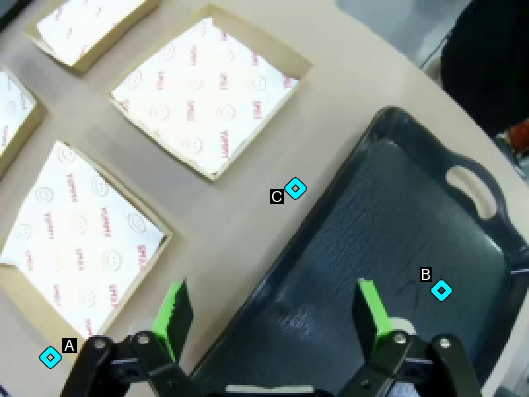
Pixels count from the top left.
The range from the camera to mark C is 25.7 centimetres.
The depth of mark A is 20.3 centimetres.
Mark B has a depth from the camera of 26.2 centimetres.
